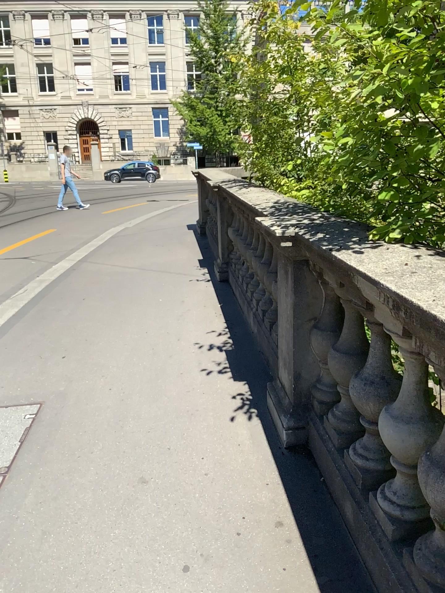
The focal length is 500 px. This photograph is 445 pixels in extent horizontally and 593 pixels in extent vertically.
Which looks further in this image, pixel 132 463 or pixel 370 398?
pixel 132 463

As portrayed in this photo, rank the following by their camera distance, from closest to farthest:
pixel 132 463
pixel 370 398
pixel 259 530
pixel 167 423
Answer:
1. pixel 370 398
2. pixel 259 530
3. pixel 132 463
4. pixel 167 423

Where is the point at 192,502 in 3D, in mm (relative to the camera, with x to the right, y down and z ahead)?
(-127, 853, 2035)

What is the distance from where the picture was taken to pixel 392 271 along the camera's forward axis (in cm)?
134

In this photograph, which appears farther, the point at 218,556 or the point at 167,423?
the point at 167,423

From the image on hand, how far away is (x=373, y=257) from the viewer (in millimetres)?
1503

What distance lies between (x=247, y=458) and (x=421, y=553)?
1.02 meters

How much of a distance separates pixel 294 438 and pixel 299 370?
0.31 meters

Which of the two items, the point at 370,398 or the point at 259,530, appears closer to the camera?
the point at 370,398

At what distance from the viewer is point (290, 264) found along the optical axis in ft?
7.62

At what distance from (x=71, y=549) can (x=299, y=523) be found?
854 mm

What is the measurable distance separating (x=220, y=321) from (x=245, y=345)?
1.96ft

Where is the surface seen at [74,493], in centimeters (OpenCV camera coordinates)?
(-64, 86, 213)

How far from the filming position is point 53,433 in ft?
8.61

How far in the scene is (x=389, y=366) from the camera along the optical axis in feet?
5.67

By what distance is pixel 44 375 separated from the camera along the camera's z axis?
333 centimetres

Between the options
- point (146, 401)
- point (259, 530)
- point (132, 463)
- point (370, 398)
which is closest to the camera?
point (370, 398)

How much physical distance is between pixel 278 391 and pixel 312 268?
75 cm

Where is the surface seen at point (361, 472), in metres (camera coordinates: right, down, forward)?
(0.50, 0.64, 1.79)

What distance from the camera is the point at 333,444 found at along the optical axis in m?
2.04

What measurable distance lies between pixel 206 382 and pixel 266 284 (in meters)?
0.76

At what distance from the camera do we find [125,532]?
6.20ft

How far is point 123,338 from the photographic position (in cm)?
393
